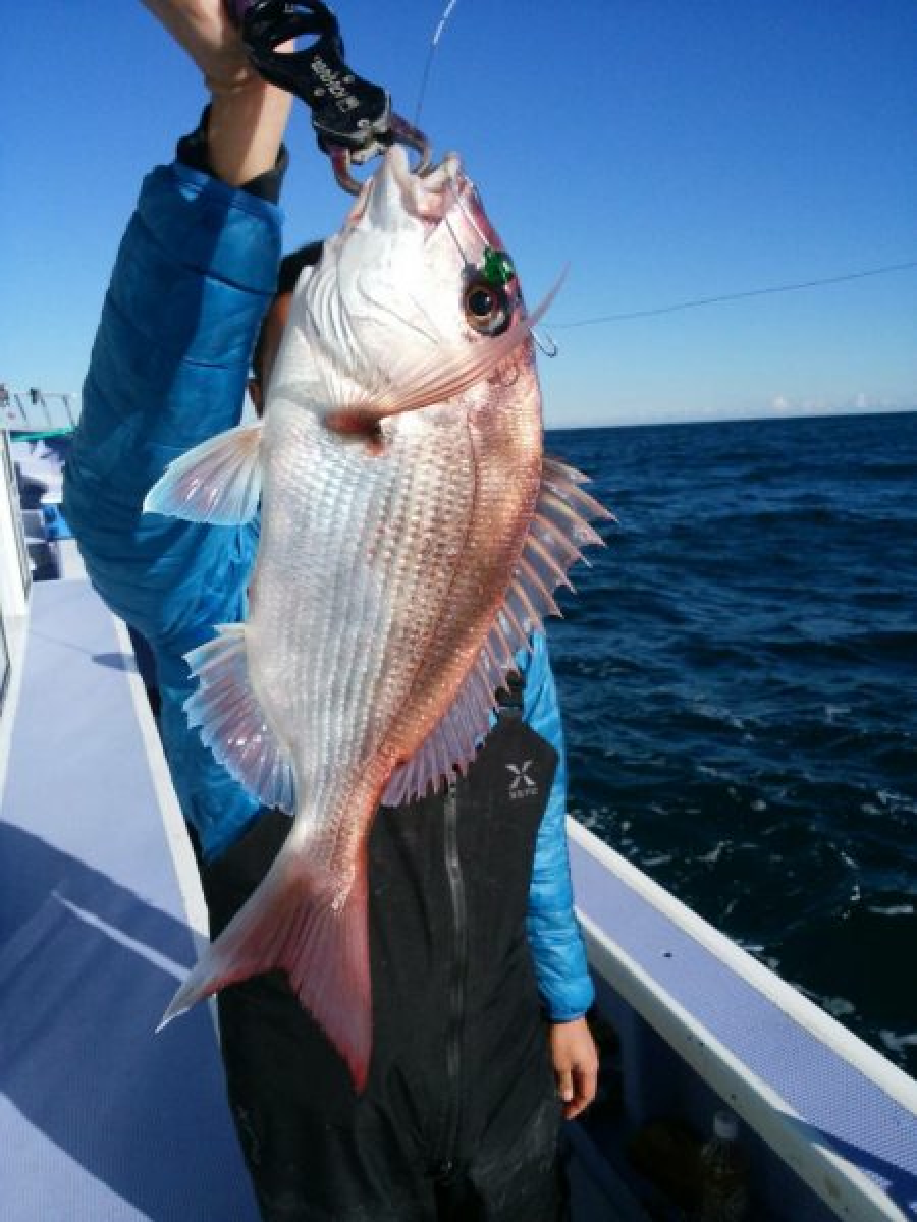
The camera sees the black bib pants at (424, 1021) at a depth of 105 cm.
